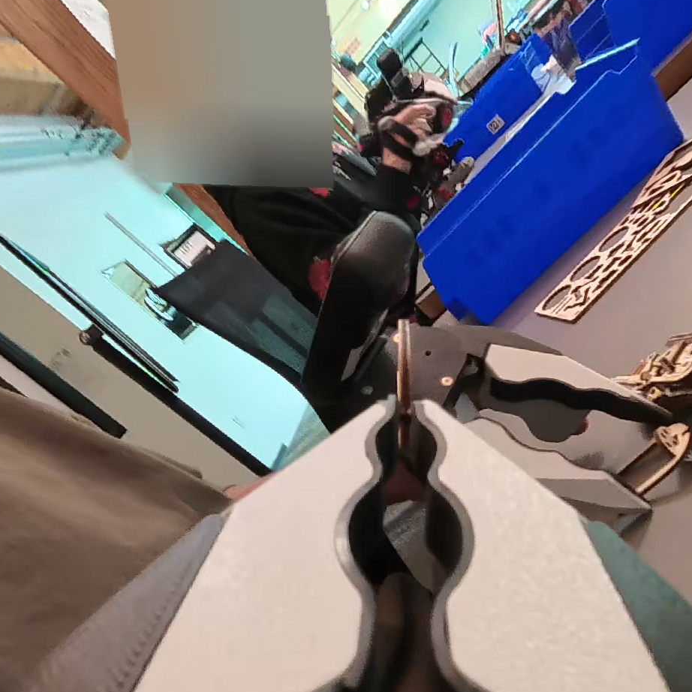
Could you estimate how much farther the spot at (169, 299) is from the camera than the spot at (654, 30), in m? Return JSON. -> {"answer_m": 0.618}
Compute the depth of the spot at (404, 188) in camera coordinates. I need it in m. Return JSON. -> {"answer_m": 1.494}
Find the depth of the spot at (327, 680). I need it in m. Return JSON. -> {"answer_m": 0.064}
is the spot at (411, 120) nearer to camera compared to the spot at (305, 579)
Return JSON. -> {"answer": false}
Less than 0.1 m from the camera: is that where the spot at (660, 588) is? Return JSON. -> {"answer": true}
Say how far the spot at (305, 579) is from the spot at (327, 680). I need it in m. Return JSON. -> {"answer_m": 0.017}
